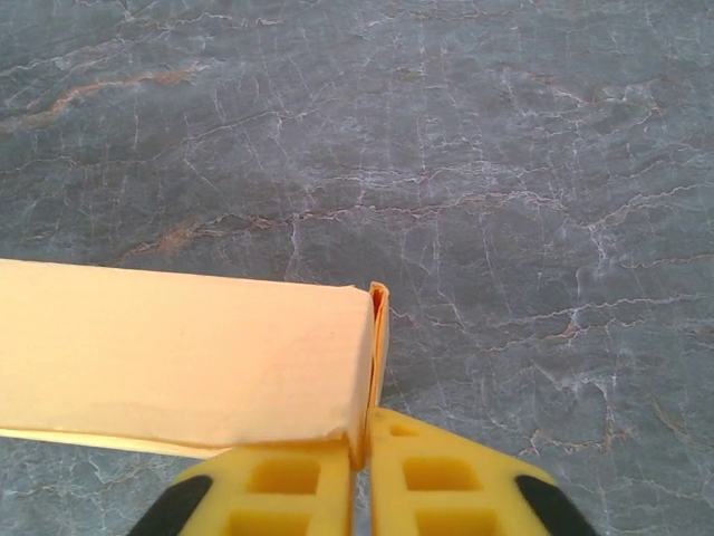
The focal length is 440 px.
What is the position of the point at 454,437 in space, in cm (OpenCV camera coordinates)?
(1.6, 3.0, 7.6)

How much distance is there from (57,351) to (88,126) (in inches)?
7.83

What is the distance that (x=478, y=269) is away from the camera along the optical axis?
0.21 meters

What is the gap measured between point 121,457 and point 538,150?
247 millimetres

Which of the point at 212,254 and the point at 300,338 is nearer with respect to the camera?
the point at 300,338

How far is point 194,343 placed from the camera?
0.297 ft

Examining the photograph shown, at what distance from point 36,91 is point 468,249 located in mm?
261

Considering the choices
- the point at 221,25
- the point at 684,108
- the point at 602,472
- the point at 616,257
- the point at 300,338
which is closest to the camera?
the point at 300,338

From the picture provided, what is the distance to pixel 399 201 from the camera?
22.0 cm

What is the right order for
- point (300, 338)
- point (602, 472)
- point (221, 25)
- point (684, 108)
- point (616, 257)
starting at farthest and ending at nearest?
point (221, 25) → point (684, 108) → point (616, 257) → point (602, 472) → point (300, 338)

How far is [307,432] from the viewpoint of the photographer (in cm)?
7.8

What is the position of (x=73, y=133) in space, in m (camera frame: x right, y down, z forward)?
(-0.161, -0.073, 0.241)

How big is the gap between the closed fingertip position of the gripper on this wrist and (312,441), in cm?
2.1

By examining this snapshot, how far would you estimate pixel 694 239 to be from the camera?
0.683 ft

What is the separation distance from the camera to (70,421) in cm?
8.5

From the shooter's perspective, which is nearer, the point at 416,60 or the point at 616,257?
the point at 616,257

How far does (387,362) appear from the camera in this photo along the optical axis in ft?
0.65

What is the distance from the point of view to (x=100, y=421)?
84mm

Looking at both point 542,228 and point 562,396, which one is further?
point 542,228

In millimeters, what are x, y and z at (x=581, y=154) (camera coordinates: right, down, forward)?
(114, -57, 224)

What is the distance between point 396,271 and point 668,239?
5.22 inches

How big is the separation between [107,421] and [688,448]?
0.22m

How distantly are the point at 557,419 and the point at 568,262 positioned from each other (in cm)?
7.2

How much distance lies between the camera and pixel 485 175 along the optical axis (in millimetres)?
222

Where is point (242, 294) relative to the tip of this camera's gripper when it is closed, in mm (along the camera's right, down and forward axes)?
(-27, -28, 5)

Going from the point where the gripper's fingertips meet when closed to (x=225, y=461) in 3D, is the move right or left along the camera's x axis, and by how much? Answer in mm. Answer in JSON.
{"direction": "left", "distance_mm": 22}

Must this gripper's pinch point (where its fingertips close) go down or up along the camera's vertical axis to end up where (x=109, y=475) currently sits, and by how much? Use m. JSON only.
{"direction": "down", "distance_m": 0.057}
